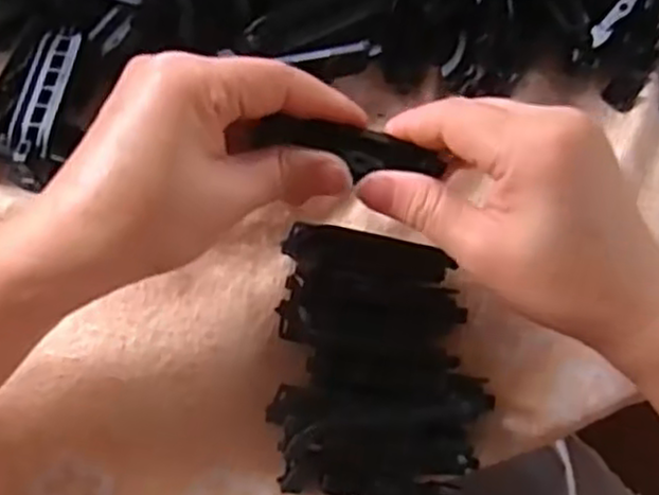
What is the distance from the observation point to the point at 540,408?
0.31 metres

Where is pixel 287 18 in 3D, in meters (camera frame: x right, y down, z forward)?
(-0.019, -0.104, 0.339)

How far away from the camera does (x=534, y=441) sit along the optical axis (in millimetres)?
311

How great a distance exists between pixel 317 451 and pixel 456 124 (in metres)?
0.13

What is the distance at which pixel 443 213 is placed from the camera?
270mm

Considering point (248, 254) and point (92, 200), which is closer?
point (92, 200)

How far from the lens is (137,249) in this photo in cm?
24.9

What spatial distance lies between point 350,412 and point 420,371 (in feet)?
0.12

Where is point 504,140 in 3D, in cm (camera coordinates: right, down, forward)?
(6.0, -3.7, 25.4)

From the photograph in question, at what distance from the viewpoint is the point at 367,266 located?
0.33 meters

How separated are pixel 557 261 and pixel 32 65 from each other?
0.24m

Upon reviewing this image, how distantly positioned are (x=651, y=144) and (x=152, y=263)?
0.804 ft

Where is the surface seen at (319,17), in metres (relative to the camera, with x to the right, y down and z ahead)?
(-0.005, -0.106, 0.343)

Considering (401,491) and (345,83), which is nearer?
(401,491)

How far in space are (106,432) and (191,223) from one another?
105 mm

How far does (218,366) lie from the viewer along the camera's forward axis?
31.6cm

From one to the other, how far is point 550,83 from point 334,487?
222 millimetres

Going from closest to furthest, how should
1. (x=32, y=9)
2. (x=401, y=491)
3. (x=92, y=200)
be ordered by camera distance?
(x=92, y=200) < (x=401, y=491) < (x=32, y=9)

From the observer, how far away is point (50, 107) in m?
0.33

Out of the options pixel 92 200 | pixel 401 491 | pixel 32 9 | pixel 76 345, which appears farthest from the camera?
pixel 32 9

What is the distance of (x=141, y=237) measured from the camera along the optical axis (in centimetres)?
24.6

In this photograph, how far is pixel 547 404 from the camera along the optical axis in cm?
31.4

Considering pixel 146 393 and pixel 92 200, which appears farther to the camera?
pixel 146 393
